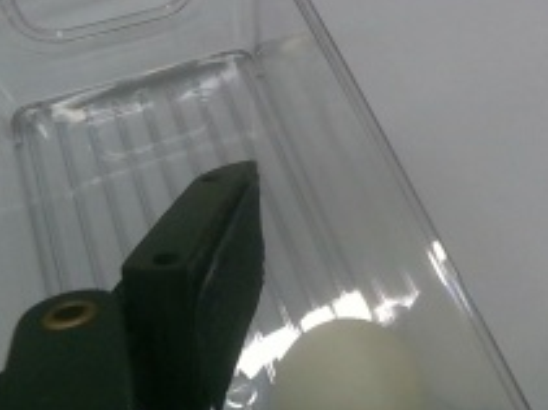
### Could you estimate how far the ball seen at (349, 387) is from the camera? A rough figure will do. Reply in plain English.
6 inches.

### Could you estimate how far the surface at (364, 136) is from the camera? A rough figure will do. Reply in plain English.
8 inches.

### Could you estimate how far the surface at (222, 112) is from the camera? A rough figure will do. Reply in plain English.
9 inches.

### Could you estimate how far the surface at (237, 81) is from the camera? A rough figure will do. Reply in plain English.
9 inches.

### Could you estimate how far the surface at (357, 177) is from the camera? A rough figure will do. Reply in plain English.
8 inches.

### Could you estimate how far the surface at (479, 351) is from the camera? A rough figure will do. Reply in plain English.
7 inches.

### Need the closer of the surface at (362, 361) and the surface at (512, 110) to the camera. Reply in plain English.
the surface at (362, 361)

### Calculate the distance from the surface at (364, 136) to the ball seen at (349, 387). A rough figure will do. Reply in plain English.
Looks like 4 inches.

